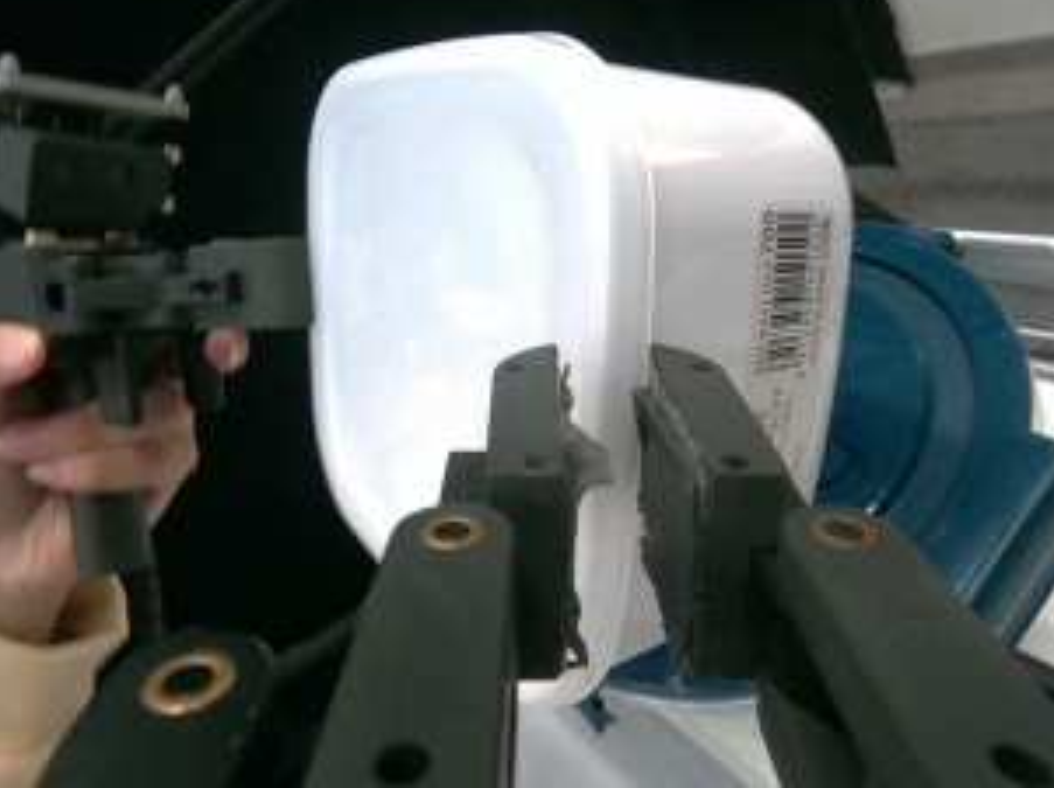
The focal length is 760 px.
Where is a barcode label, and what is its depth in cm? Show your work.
Position in the image: (793, 229)
Edge pixels: (785, 371), (795, 210)
Size in pixels = √((795 − 785)² + (371 − 210)²) = 161 px
Physical size ≈ 3.2 cm
Distance from the camera = focal length × physical size ÷ size in pixels = 760 × 3.2 ÷ 161 = 15.1 cm
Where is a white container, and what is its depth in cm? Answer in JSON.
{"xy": [548, 187], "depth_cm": 11.9}
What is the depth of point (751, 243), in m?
0.14
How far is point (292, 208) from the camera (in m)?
1.13
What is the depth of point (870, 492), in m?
0.17
